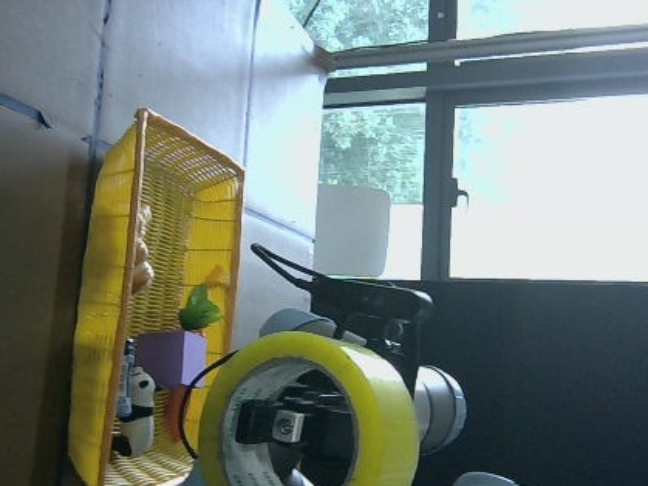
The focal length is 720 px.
[request] Given 420 millimetres, is point (197, 155) nearer the camera than that? (yes/no)
[reply] no
[request] Point (59, 45) further away than point (177, 174)? (yes/no)
[reply] no
[request] How far from the camera would you say point (85, 339) is? (Unit: mm) Digits only.
[reply] 695
[request] I'd like the distance from the camera to point (109, 101). (Unit: mm) Digits only.
[reply] 769
[request] Compare the depth of point (14, 424) and point (153, 44); which is closer to the camera?
[reply] point (14, 424)
[request] Estimate the real-world distance between point (85, 339) and point (153, 44). (Unit: mm) Digits only.
[reply] 376
[request] How much is the distance from point (197, 155) to point (14, 424)? (Unit: mm) Digits only.
[reply] 380
[request] Give me the direct distance from point (109, 101) to point (59, 45). (Unit: mm) Digits only.
[reply] 95
